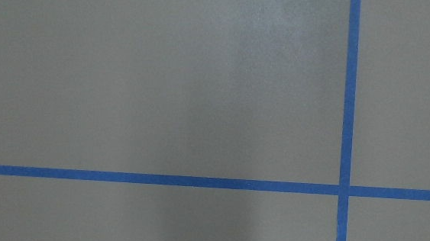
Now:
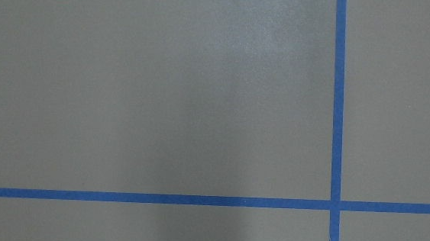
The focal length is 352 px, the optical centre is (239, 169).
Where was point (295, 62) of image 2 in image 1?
[306, 40]
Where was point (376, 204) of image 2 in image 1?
[388, 191]
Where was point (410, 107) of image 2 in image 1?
[426, 88]
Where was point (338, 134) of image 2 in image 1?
[349, 116]
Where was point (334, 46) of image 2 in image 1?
[346, 24]
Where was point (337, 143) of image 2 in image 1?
[348, 126]
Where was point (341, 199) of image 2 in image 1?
[351, 184]
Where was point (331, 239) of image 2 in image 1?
[338, 226]
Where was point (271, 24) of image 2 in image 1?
out of view
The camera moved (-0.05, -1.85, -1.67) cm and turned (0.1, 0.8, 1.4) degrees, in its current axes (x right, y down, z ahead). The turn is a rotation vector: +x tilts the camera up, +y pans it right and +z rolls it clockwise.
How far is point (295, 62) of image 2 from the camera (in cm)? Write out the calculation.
Same point in image 1: (306, 40)
Lens distortion: small
With the camera's turn undone = (306, 40) rotated by (-0.1, -0.8, -1.4) degrees = (298, 39)
Shift in y = 39 - 62 = -23 px
Pixels from centre = 39 - 169 = -130 px
Depth = (focal length * move down - pixels from centre * move ahead) / shift = (352 * (-1.85) - (-130) * (-1.67)) / (-23) = (-651.2 - 217.1) / (-23) = -868.3 / (-23) = 37.8 cm
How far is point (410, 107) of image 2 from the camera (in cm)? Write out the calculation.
Same point in image 1: (426, 88)
Lens distortion: small
With the camera's turn undone = (426, 88) rotated by (-0.1, -0.8, -1.4) degrees = (418, 85)
Shift in y = 85 - 107 = -22 px
Pixels from centre = 85 - 169 = -84 px
Depth = (focal length * move down - pixels from centre * move ahead) / shift = (352 * (-1.85) - (-84) * (-1.67)) / (-22) = (-651.2 - 140.28) / (-22) = -791.48 / (-22) = 36.0 cm
